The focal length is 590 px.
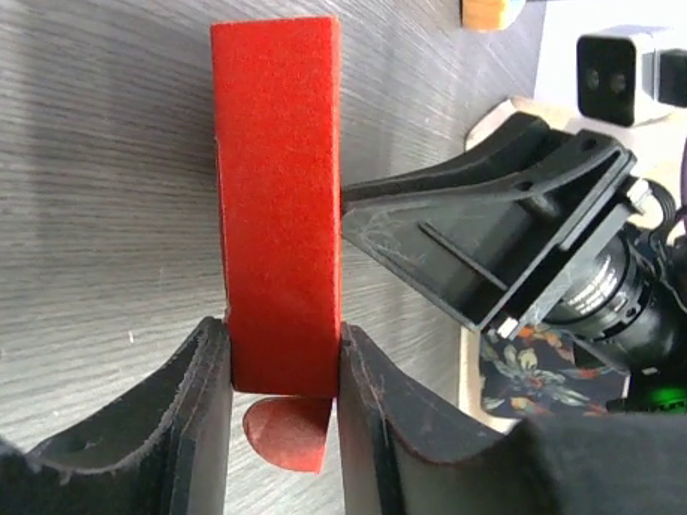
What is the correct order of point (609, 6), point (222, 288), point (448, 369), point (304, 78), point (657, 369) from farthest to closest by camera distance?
point (609, 6) > point (448, 369) > point (657, 369) > point (222, 288) > point (304, 78)

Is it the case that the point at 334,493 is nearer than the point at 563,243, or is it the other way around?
the point at 563,243

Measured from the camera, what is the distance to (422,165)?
0.408 metres

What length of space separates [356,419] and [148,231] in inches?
4.93

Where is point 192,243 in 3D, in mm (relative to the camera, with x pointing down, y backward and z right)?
(-5, -205, -54)

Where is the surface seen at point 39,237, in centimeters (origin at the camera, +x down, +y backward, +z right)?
(-0.5, -14.9, -8.0)

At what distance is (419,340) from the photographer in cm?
46.1

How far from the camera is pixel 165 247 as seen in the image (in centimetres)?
19.3

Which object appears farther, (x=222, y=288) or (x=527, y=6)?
(x=527, y=6)

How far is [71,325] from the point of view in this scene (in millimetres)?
162

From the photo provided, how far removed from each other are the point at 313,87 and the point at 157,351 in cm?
12.0

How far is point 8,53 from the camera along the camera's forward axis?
0.440 feet

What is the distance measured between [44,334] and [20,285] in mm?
16

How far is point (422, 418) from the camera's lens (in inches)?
3.23

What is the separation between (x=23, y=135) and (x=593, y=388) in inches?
19.13

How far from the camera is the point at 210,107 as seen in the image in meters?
0.203

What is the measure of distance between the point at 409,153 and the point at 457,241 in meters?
0.140

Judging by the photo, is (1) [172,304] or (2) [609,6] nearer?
(1) [172,304]

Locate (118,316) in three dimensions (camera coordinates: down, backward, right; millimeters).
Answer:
(18, -178, -70)

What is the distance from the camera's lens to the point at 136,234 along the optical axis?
0.592 feet

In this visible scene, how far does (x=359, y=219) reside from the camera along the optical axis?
246 mm

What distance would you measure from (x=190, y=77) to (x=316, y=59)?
0.095 m

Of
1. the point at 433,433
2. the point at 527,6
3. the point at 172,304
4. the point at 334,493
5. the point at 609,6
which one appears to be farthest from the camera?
the point at 609,6
